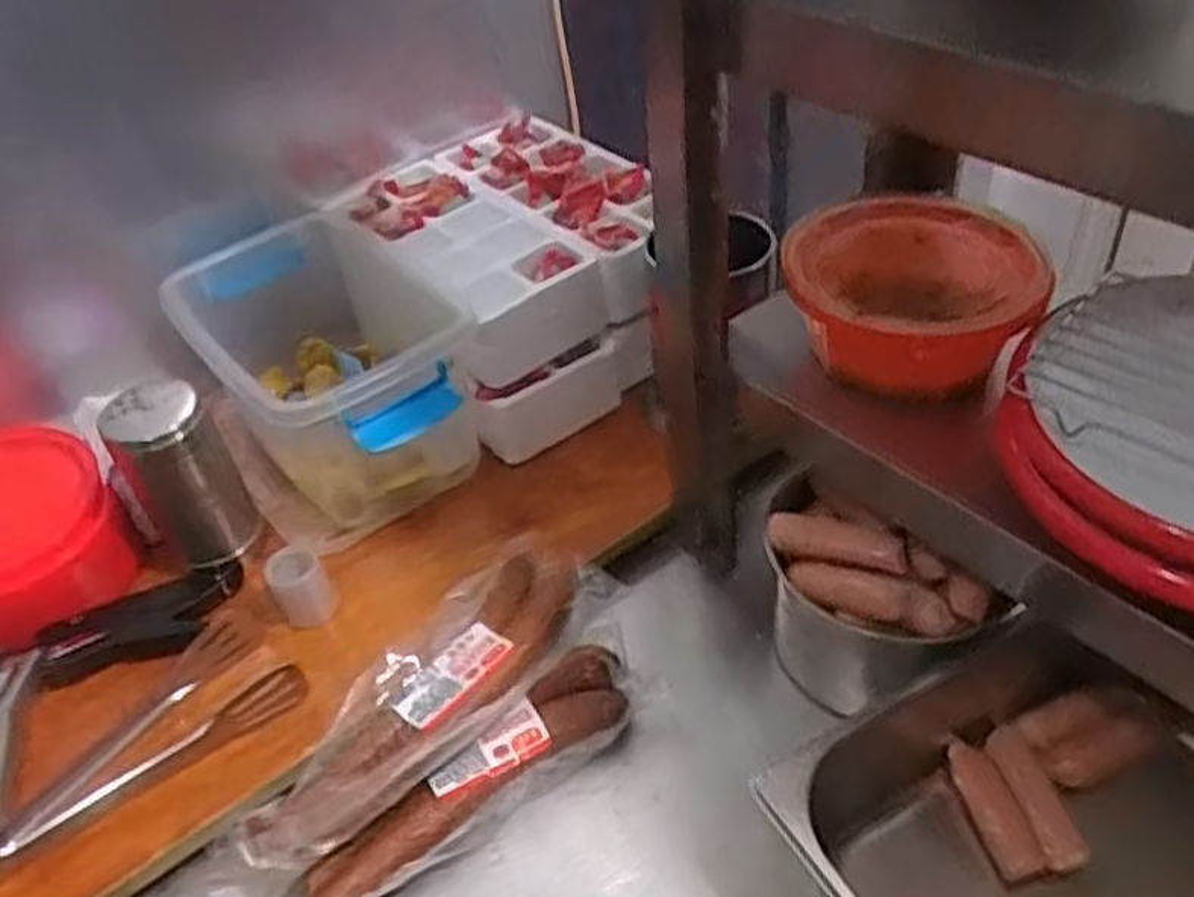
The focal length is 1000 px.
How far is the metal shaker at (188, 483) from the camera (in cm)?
74.6
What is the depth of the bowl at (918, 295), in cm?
64.3
